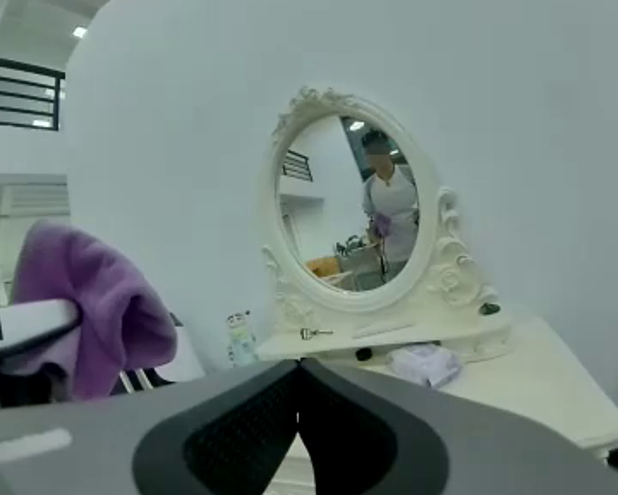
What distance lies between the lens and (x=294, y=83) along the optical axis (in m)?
0.761

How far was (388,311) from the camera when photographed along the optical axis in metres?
0.738

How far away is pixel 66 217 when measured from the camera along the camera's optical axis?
1.793 m

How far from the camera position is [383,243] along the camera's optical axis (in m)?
0.765

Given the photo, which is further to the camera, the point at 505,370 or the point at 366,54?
the point at 366,54

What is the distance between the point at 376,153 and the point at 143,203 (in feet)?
3.715

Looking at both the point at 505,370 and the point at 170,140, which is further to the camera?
the point at 170,140

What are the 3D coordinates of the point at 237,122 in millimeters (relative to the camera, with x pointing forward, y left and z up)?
(864, 258, 452)

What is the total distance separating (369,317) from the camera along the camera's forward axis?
0.760 m

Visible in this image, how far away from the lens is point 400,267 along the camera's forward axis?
0.746 m

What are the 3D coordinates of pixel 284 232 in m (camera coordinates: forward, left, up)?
(0.878, 0.085, 0.050)

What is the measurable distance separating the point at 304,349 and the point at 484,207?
2.115 ft

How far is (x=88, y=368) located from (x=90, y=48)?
9.131 feet

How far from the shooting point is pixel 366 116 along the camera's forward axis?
0.686m

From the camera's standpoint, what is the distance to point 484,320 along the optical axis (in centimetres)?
55.5

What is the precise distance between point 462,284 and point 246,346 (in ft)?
2.306

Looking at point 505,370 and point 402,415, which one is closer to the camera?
point 402,415

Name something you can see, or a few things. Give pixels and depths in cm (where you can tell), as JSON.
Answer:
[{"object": "mirror", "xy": [356, 213]}, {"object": "cloth", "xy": [90, 303], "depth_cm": 16.5}]
